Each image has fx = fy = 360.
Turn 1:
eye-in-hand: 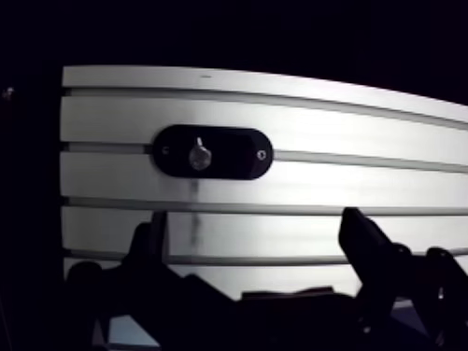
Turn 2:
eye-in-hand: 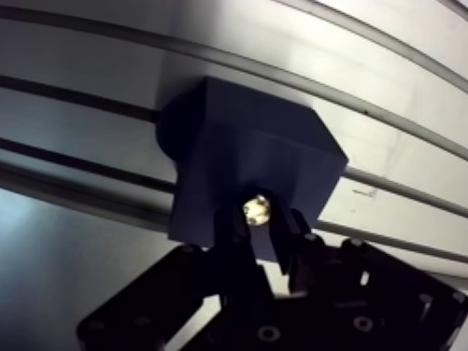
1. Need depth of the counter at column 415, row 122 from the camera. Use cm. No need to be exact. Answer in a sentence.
That's 24 cm.
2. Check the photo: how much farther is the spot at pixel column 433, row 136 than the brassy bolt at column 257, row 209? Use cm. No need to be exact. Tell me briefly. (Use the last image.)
Just about 8 cm.
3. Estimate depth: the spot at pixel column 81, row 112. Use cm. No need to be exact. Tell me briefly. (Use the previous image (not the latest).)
Looks like 30 cm.
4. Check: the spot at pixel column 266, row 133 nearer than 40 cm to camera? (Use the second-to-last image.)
yep
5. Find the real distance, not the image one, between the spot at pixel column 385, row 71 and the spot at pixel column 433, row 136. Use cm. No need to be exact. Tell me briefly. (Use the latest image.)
8 cm
